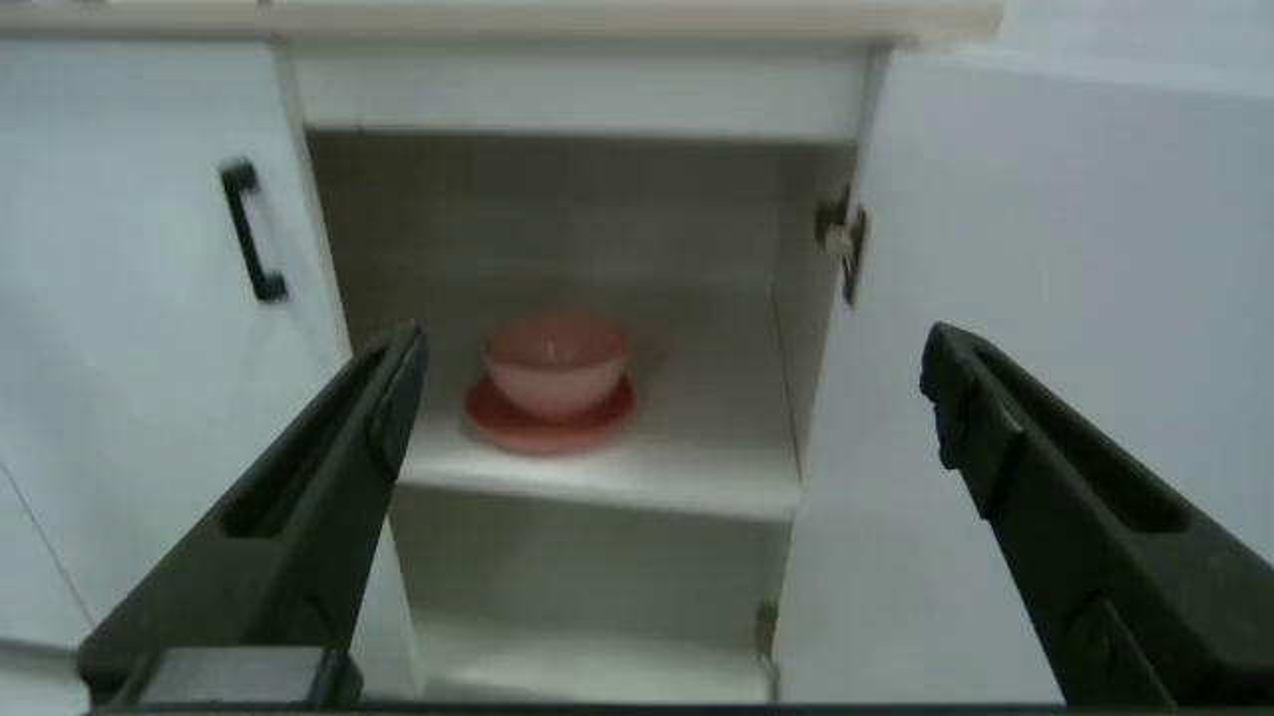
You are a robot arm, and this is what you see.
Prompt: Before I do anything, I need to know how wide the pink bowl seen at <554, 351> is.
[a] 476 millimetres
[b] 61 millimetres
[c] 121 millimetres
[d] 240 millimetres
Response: c

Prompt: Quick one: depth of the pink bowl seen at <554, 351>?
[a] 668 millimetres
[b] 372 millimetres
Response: a

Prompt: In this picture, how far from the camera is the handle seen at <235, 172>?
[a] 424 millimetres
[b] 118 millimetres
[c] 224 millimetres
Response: a

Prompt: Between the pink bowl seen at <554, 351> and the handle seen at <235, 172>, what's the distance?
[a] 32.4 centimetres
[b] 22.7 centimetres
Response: a

